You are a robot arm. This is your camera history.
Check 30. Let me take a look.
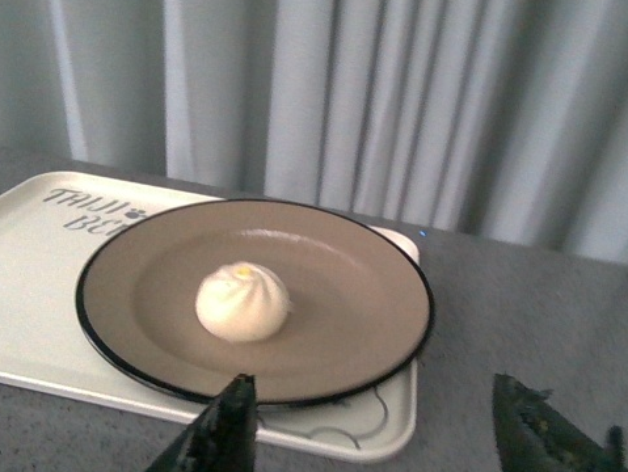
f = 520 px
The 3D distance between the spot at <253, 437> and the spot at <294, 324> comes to twenty-six centimetres.
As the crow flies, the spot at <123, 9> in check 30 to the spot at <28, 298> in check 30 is thirty centimetres.
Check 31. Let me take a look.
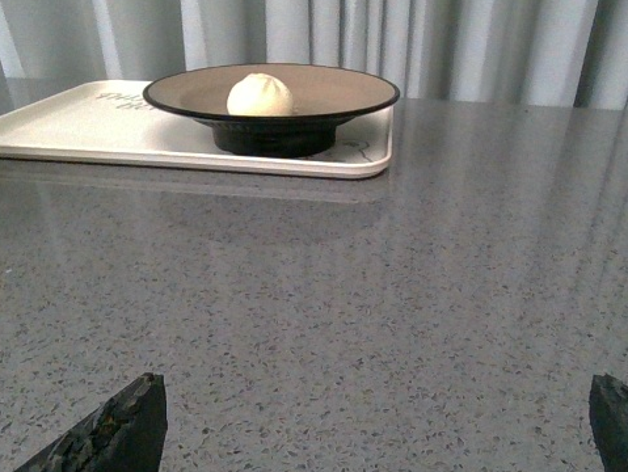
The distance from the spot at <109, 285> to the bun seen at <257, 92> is twenty-three centimetres.
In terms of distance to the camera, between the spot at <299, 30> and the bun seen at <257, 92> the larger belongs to the spot at <299, 30>.
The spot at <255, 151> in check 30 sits fifty-five centimetres from the camera.
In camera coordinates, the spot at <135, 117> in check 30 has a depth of fifty-six centimetres.
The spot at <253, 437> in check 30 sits ten centimetres from the camera.
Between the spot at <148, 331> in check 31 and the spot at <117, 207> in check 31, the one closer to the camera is the spot at <148, 331> in check 31.
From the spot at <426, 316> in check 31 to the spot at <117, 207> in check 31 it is twenty-three centimetres.
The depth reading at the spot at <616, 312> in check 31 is twenty-six centimetres.
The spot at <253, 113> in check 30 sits fifty-three centimetres from the camera.
